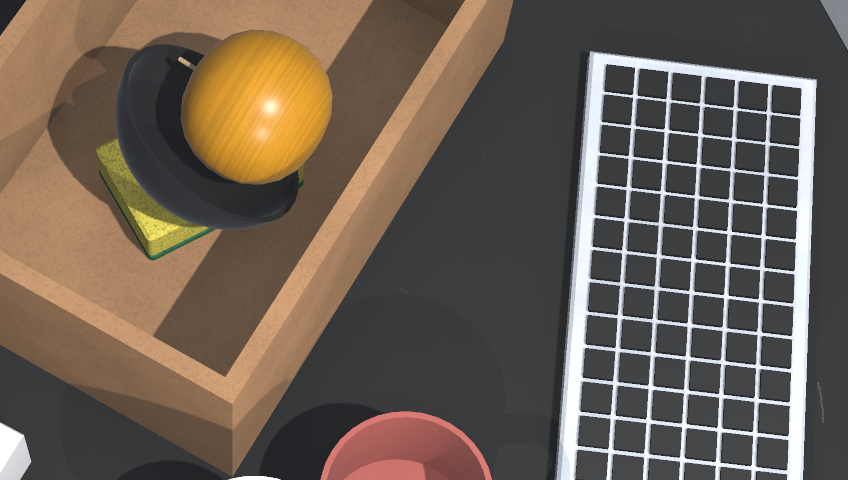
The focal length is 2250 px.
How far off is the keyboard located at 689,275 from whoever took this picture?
1.22 meters
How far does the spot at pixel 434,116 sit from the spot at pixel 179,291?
0.17 meters
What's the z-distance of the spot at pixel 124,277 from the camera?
1.21 meters
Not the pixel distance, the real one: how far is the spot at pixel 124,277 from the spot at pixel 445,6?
0.24 meters
